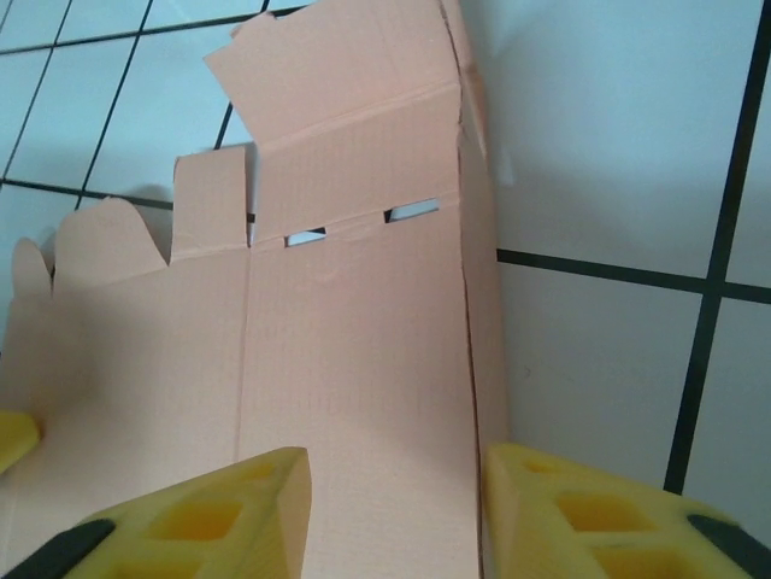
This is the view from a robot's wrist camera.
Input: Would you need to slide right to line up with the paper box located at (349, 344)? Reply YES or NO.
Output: NO
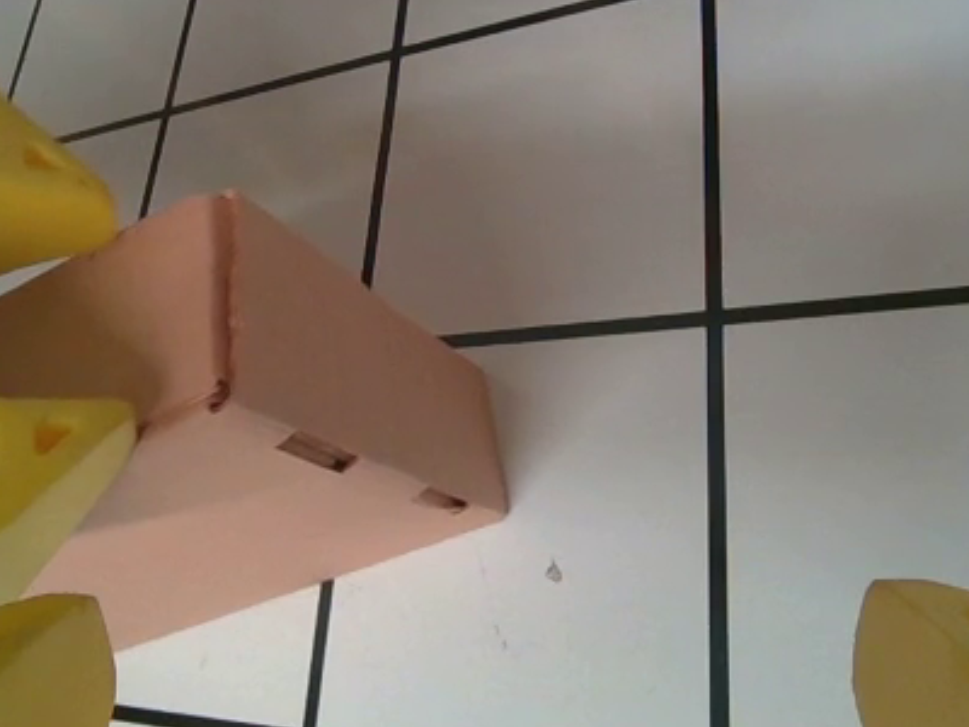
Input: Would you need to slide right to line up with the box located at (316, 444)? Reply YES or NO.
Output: NO
